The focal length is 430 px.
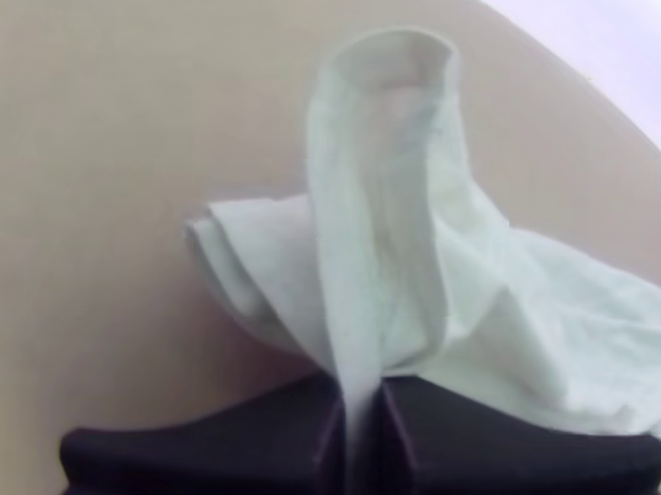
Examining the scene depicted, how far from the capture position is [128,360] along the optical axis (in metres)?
0.14

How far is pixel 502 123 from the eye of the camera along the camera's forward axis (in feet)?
0.91

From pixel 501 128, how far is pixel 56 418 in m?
0.30

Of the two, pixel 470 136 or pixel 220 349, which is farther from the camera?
pixel 470 136

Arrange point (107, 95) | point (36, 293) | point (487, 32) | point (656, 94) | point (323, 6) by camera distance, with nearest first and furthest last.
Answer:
point (36, 293) → point (107, 95) → point (323, 6) → point (487, 32) → point (656, 94)

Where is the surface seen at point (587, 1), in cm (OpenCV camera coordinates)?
(31.3, -31.5, 39.5)

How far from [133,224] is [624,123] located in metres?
0.55

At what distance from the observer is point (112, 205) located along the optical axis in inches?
5.82

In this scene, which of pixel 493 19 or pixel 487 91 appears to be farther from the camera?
pixel 493 19

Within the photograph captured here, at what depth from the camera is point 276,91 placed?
0.20 m

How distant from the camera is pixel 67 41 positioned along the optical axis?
0.15m

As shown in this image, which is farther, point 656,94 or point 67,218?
point 656,94

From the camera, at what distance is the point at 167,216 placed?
15.7 cm

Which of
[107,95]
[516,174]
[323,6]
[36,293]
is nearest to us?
[36,293]

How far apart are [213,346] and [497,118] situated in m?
0.24

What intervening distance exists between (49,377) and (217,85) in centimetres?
14.2

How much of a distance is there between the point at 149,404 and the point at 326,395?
3.56 inches

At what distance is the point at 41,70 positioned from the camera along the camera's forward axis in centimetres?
14.3

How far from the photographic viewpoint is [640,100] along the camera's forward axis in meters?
0.54

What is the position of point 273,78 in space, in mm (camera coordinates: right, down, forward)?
(-29, -84, 197)

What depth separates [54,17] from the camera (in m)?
0.15

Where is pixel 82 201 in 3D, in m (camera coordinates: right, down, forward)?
(-0.095, -0.018, 0.143)
